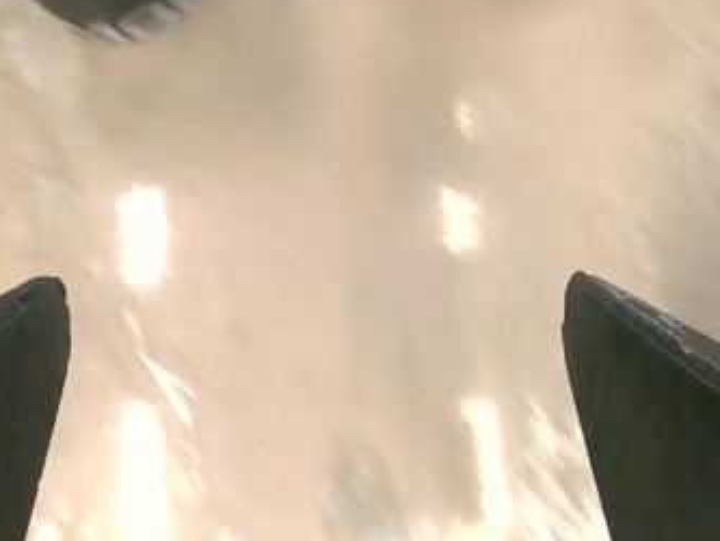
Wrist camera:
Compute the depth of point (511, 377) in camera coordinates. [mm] Depth: 315 millimeters.
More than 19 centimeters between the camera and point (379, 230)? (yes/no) yes
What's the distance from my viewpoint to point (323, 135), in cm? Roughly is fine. 33 centimeters, roughly.
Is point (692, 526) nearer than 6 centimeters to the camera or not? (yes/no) no
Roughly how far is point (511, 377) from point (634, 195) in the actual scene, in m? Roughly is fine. Looks like 0.08 meters.
